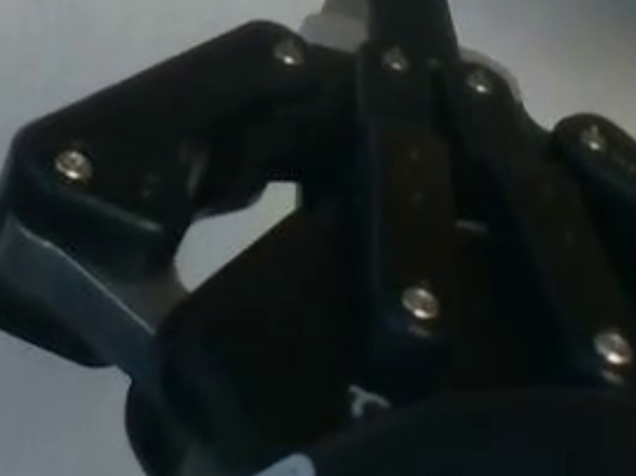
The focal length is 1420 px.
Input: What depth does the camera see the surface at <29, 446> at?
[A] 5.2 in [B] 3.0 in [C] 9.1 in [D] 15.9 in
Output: [D]
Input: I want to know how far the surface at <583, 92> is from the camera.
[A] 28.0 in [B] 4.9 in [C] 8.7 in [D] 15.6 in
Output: [D]
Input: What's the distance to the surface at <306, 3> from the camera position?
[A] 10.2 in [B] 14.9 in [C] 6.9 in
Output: [B]
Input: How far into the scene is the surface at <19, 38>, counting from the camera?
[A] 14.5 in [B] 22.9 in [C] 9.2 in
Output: [A]
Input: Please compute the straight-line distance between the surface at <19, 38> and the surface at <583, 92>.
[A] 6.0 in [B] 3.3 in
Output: [A]
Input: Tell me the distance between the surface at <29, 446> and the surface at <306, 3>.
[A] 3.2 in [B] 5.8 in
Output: [B]
